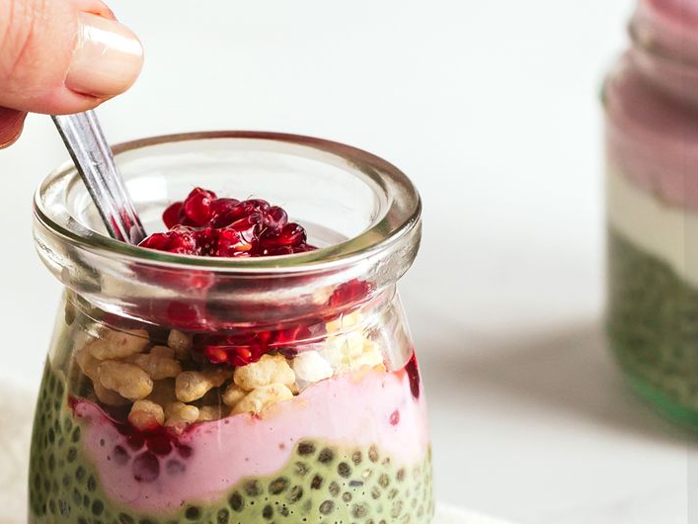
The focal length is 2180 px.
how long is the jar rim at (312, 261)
2.2 inches.
